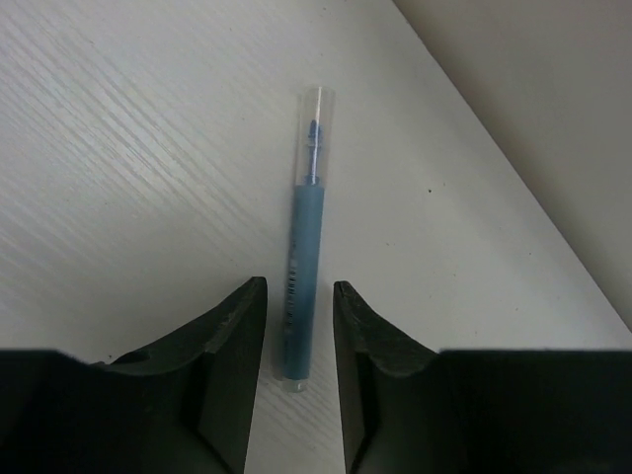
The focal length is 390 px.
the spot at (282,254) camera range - 15 centimeters.
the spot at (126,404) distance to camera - 5 centimeters.
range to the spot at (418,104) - 17 centimeters.
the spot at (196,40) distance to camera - 13 centimeters.
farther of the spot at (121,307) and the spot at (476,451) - The spot at (121,307).
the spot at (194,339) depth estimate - 9 centimeters.
